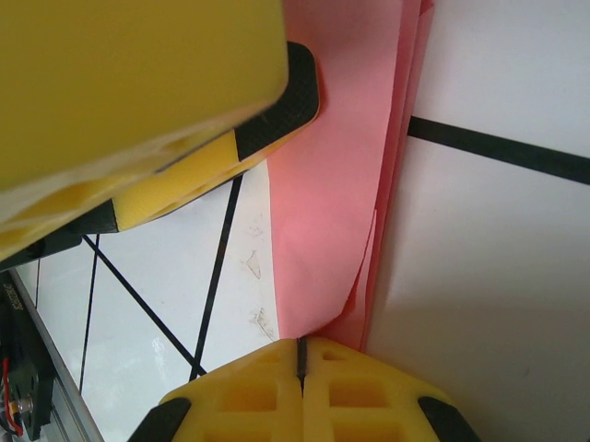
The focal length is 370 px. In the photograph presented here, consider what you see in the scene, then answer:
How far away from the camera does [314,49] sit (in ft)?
0.274

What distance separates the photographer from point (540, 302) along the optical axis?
6.2cm

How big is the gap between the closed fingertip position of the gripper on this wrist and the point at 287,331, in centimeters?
0.9

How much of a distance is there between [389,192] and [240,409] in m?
0.054

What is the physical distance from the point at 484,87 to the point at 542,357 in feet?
0.161

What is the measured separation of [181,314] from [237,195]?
5.7 cm

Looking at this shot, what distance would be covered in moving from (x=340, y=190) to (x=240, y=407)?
0.051m

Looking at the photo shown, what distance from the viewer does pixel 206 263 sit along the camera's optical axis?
0.127m

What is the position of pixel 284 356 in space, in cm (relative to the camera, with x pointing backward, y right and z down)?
(-7.9, -0.2, 2.9)

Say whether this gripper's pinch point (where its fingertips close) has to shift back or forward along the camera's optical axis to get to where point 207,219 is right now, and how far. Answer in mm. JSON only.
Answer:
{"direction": "forward", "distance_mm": 32}

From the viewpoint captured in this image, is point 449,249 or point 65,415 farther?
point 65,415

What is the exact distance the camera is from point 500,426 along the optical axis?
6.7 centimetres

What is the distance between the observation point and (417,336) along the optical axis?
0.077m

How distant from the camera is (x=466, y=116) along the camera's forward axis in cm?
6.9

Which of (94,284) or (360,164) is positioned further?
(94,284)

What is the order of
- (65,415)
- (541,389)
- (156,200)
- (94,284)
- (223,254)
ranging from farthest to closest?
(65,415), (94,284), (223,254), (156,200), (541,389)

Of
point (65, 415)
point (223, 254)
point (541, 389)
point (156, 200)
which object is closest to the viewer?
point (541, 389)

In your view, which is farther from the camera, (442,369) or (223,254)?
(223,254)

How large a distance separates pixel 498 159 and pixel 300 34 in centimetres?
5.3

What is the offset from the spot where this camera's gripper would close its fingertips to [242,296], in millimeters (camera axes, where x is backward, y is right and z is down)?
(-22, -18, -12)

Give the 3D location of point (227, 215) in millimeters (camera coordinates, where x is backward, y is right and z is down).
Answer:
(-118, -22, -3)

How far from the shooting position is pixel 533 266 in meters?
0.063

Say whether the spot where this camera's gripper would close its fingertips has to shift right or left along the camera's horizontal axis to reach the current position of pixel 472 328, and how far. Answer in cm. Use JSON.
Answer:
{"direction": "right", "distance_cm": 3.2}

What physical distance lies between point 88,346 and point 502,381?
0.217 meters

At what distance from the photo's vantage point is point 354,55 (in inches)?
3.07

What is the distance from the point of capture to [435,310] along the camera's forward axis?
7.5 centimetres

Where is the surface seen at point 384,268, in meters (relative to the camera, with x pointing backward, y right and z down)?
(-0.082, 0.020, 0.010)
